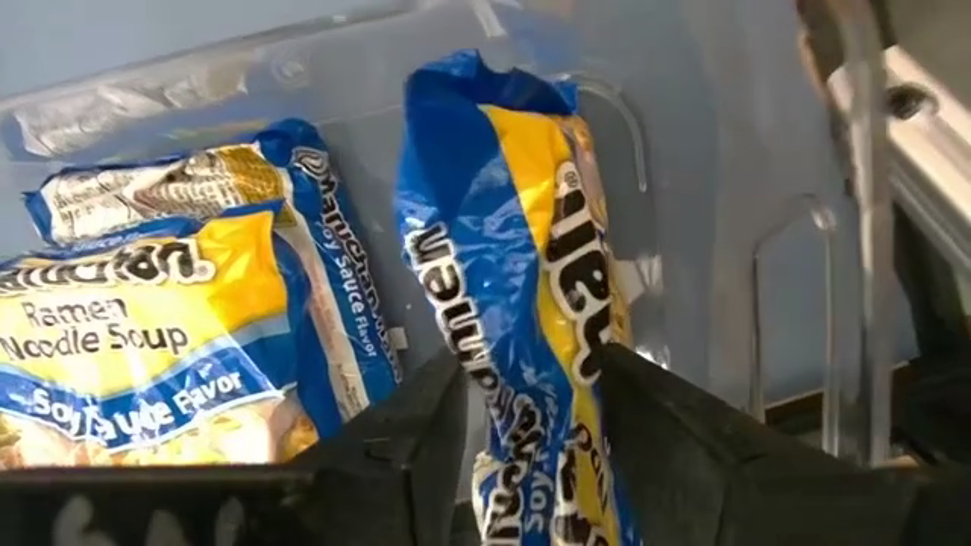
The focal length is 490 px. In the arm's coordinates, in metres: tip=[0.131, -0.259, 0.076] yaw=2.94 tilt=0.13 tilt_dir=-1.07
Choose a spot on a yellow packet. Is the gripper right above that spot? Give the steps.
Yellow packet: pixel (509, 288)
Where the gripper would land: (535, 363)
Error right in the image ≈ -0.005 m
Error up in the image ≈ 0.020 m
Image right, in the arm's axes = (cos(yaw), sin(yaw)) = (cos(2.94), sin(2.94)) = (-0.980, 0.200)
Image up, in the arm's axes = (-sin(yaw), cos(yaw)) = (-0.200, -0.980)
Move = error right · image right + error up · image up = -0.005 · (-0.980, 0.200) + 0.020 · (-0.200, -0.980) = (0.001, -0.021) m
Goal = tip + move = (0.131, -0.259) + (0.001, -0.021) = (0.132, -0.280) m
Length of the move = √(0.001² + (-0.021)²) = 0.021 m
Lined up (within 0.02 m)? 0.021 ≥ 0.02, so no
